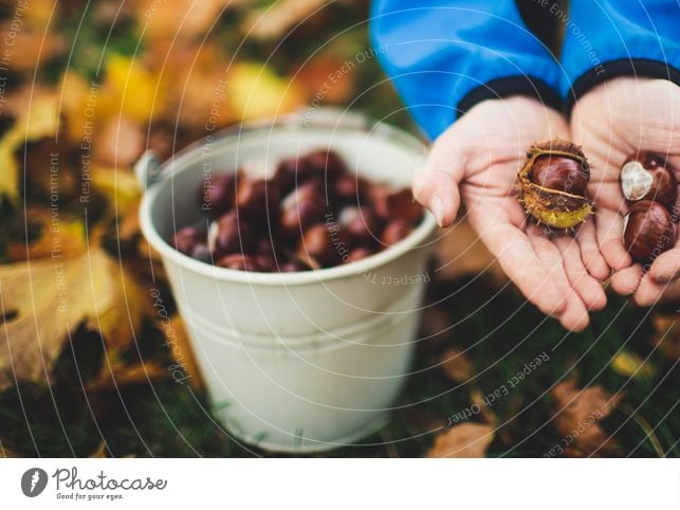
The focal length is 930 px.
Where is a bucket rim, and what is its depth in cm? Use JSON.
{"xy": [293, 276], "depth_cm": 54.3}
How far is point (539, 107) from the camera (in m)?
0.598
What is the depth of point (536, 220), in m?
0.560
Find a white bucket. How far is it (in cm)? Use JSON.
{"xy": [294, 320], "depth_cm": 56.6}
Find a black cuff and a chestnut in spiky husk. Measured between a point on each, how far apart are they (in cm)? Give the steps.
Black cuff: at (630, 71), depth ≈ 57.8 cm
Chestnut in spiky husk: at (555, 184), depth ≈ 54.0 cm
Gap in the image plane ≈ 8.8 cm
Depth gap = 57.8 - 54.0 = 3.8 cm
Distance = √(gap in the image plane² + depth gap²) = √(8.8² + 3.8²) = 9.6 cm
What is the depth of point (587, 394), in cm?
62.1
